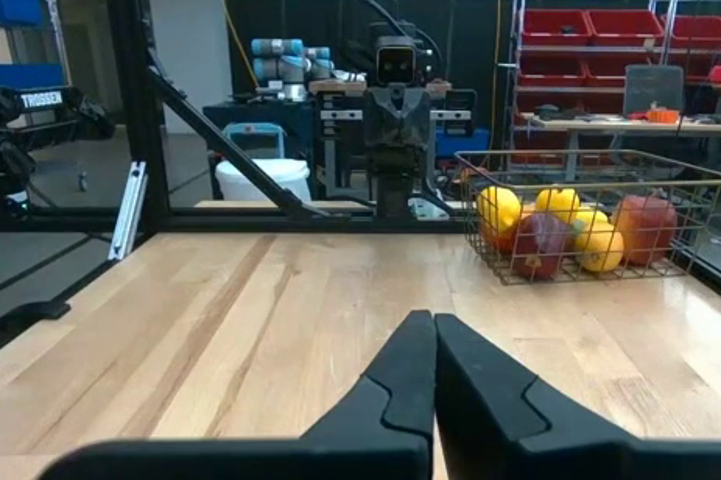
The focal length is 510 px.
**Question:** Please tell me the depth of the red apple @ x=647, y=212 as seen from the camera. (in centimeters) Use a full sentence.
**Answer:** The range from the camera to the red apple @ x=647, y=212 is 61.5 cm.

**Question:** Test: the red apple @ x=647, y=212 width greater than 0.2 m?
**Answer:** No

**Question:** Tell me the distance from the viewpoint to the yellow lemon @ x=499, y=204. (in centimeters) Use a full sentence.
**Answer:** The z-distance from the camera to the yellow lemon @ x=499, y=204 is 63.5 cm.

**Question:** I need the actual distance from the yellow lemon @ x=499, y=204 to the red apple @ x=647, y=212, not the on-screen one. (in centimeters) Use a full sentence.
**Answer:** As the crow flies, the yellow lemon @ x=499, y=204 to the red apple @ x=647, y=212 is 17.9 cm.

